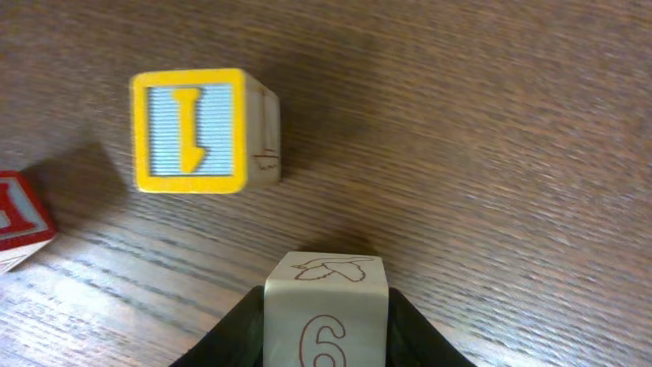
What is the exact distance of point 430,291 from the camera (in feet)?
0.345

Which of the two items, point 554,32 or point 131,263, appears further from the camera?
point 131,263

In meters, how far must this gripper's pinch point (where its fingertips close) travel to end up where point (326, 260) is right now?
0.012

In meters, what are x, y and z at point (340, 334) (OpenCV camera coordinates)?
(0.004, 0.037, 0.079)

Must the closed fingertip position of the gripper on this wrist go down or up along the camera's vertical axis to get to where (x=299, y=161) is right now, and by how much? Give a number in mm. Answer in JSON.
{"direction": "up", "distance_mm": 42}

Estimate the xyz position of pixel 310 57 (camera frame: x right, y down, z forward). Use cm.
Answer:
(-0.4, -4.1, 10.7)

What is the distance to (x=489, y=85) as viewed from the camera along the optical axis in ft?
0.329

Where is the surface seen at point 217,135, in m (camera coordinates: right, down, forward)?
(-0.025, -0.011, 0.080)

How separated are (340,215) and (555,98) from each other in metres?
0.074

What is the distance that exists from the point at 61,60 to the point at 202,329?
0.110 meters

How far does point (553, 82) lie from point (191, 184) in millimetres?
107

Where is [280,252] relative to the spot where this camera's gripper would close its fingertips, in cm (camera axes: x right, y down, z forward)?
(-1.4, -1.1, 1.7)

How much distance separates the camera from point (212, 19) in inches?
4.37

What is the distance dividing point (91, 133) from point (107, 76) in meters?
0.021

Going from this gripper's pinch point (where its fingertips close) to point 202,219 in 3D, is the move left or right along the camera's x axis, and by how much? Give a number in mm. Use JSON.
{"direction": "left", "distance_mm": 42}

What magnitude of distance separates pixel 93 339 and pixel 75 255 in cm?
3.2

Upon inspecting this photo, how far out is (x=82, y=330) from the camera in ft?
0.404

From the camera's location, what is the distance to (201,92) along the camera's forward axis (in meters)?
0.080

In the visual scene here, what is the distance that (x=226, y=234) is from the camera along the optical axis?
0.373 ft

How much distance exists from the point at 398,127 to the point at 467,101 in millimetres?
22

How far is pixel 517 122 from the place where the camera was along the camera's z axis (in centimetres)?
10.0

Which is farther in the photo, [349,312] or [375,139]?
[375,139]

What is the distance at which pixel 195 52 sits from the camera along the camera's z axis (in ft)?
0.368

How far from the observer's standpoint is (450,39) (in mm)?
101

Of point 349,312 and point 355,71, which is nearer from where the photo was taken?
point 349,312
